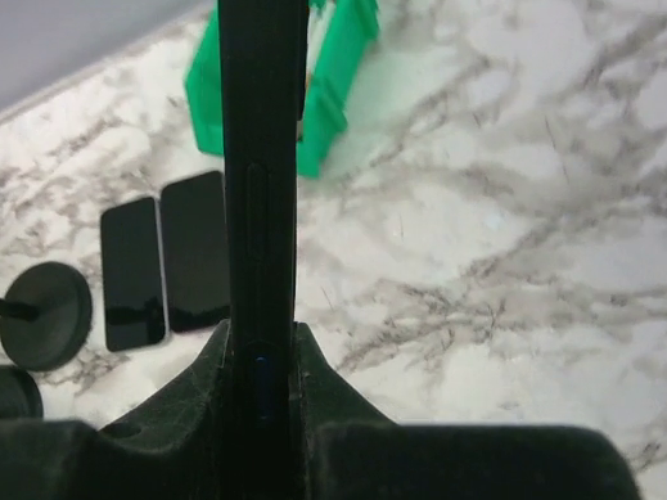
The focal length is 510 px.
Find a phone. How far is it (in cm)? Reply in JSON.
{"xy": [129, 229], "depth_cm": 49.0}
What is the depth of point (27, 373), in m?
0.509
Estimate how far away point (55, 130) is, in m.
0.569
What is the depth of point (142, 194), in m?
0.506
